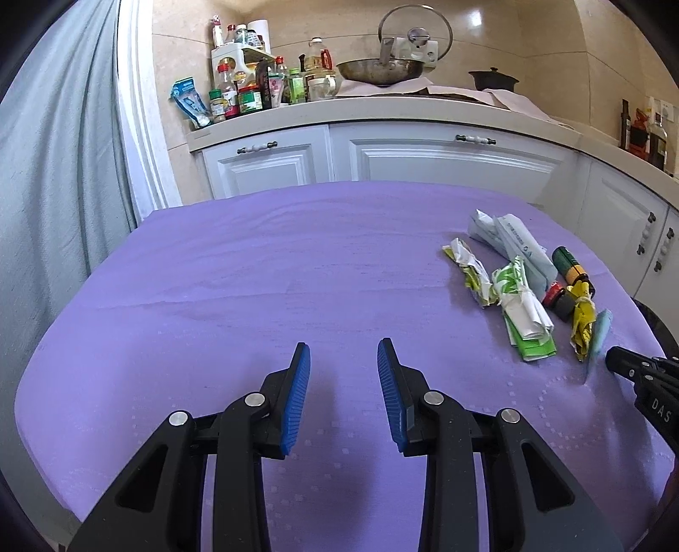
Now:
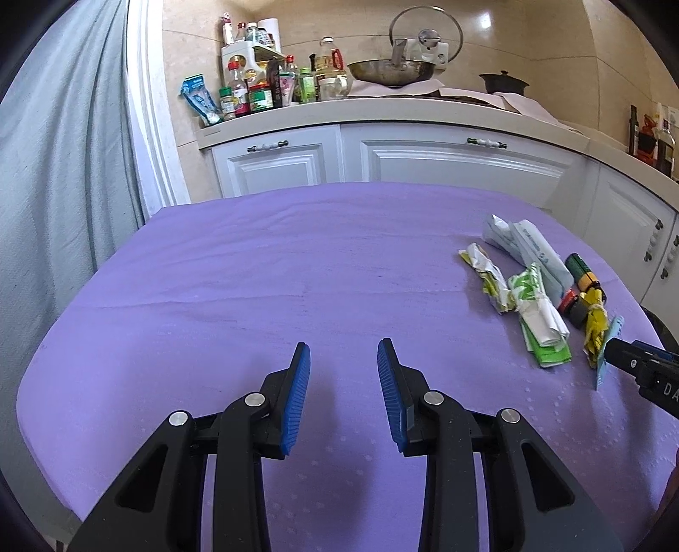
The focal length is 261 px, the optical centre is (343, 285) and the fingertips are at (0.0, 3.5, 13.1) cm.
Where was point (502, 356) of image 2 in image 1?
[485, 350]
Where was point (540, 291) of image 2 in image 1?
[522, 284]
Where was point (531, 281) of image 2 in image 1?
[514, 274]
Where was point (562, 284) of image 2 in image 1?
[546, 277]
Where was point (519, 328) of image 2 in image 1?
[502, 322]
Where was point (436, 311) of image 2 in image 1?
[418, 306]
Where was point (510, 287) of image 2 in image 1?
[493, 281]
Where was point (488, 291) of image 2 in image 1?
[470, 285]
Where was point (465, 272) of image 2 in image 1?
[448, 268]
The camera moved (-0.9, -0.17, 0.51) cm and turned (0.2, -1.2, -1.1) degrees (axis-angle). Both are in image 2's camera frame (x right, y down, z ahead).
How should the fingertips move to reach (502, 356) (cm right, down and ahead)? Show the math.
Same point in image 1: (485, 350)
Lens distortion: too large to triangulate
Depth ~ 15.1 cm
Right of the camera ~ 11.0 cm
Down from the camera ~ 4.9 cm
Offset = (right, down, depth) - fingertips = (11.0, 4.9, 15.1) - (0.0, 3.5, 13.1) = (11.0, 1.4, 2.0) cm
Would closing now pinch that exact spot? no
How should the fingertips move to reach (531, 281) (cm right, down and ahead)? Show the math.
Same point in image 1: (514, 274)
Lens distortion: too large to triangulate
Depth ~ 16.9 cm
Right of the camera ~ 15.0 cm
Down from the camera ~ -0.3 cm
Offset = (right, down, depth) - fingertips = (15.0, -0.3, 16.9) - (0.0, 3.5, 13.1) = (15.0, -3.8, 3.8) cm
Would closing now pinch that exact spot? no
